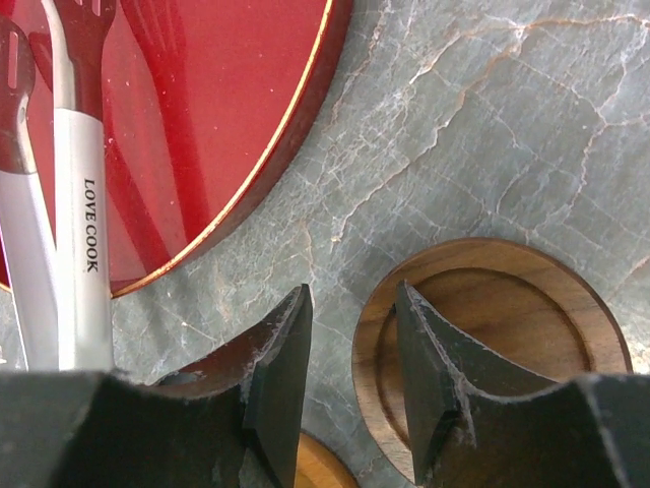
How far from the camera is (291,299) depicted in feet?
0.42

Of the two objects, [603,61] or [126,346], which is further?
[126,346]

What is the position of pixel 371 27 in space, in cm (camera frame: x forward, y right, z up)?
(17.0, 1.8, 8.4)

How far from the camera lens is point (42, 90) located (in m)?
0.27

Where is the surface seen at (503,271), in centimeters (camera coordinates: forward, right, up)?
(13.4, 5.6, -0.9)

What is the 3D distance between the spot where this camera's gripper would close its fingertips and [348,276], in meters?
0.02

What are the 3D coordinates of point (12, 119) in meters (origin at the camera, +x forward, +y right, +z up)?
(0.235, -0.158, 0.063)

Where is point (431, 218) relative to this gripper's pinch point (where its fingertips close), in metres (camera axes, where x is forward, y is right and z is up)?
(0.006, 0.028, 0.027)

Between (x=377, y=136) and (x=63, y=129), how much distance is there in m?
0.13

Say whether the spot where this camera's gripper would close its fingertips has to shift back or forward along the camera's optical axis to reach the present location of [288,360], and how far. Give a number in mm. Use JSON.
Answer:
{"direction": "back", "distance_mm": 53}

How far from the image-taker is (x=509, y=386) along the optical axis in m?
0.07

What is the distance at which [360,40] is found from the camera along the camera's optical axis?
0.565 feet

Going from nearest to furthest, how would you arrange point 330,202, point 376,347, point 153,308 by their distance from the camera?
point 376,347
point 330,202
point 153,308

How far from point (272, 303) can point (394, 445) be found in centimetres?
7.4

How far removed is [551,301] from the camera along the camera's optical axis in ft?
0.42

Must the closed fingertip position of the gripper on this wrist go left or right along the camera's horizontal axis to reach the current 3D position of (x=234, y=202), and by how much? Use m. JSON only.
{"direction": "left", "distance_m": 0.043}

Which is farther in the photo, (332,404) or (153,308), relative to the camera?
(153,308)

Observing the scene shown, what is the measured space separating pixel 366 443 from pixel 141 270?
0.436ft

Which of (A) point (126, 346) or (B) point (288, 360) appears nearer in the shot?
(B) point (288, 360)

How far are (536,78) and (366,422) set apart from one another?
131 millimetres

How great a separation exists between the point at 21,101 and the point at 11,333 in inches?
5.44

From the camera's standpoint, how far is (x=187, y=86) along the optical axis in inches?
8.36

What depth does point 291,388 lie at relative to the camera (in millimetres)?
102

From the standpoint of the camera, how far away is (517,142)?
14.2 centimetres

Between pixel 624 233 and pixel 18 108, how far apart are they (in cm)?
28.3

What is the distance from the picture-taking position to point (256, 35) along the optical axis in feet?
0.64

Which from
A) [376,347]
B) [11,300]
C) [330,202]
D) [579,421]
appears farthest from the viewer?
[11,300]
